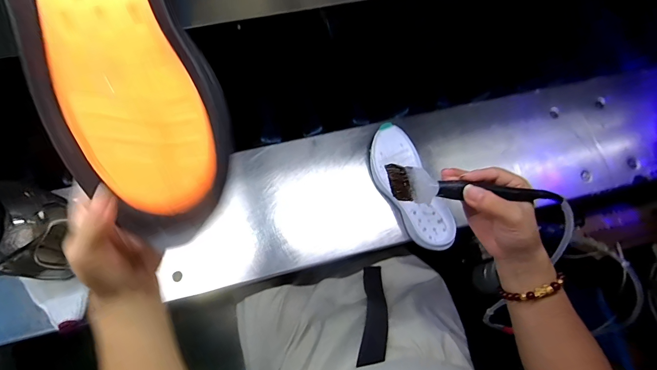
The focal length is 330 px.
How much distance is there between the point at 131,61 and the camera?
0.226m

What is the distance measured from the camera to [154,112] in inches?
9.24

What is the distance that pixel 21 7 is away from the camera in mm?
204

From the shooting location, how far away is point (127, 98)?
0.760 feet

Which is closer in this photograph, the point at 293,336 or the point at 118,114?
the point at 118,114

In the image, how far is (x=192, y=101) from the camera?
232 mm

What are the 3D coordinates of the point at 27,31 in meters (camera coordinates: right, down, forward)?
(-0.188, -0.096, 0.208)

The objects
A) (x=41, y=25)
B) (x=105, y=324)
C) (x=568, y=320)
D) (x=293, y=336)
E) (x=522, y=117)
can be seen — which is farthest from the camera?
(x=522, y=117)

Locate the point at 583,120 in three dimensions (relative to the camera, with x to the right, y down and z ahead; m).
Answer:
(0.509, -0.130, 0.663)

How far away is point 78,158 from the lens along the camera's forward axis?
0.232 m

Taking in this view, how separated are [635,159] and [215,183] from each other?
786mm

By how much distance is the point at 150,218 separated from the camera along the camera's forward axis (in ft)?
0.786

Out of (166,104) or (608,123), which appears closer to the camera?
(166,104)

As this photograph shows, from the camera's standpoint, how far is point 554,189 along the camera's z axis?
0.633 meters

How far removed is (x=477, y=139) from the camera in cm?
66.0

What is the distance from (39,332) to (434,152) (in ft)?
2.460

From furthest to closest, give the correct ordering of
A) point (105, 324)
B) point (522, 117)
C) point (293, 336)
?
point (522, 117), point (293, 336), point (105, 324)

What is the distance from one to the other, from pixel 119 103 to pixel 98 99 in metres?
0.014

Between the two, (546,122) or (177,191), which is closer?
(177,191)

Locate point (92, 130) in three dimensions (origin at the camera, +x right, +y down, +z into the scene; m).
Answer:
(-0.165, -0.038, 0.233)

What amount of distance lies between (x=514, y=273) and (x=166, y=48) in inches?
14.70

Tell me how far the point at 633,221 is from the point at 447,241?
47.0 centimetres

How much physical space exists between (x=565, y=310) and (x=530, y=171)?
37.5 cm
